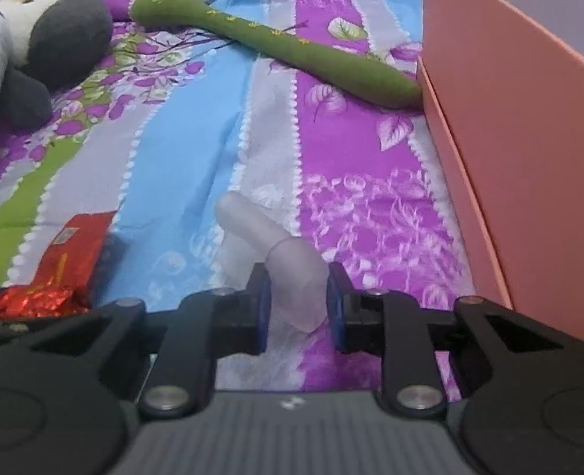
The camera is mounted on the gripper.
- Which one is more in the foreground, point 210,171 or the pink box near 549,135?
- the pink box near 549,135
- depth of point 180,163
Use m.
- approx. 0.272m
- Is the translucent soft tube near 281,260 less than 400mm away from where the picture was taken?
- yes
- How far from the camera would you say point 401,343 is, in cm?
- approx. 8.4cm
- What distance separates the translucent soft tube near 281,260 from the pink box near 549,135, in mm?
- approx. 98mm
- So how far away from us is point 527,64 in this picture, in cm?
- approx. 11.1cm
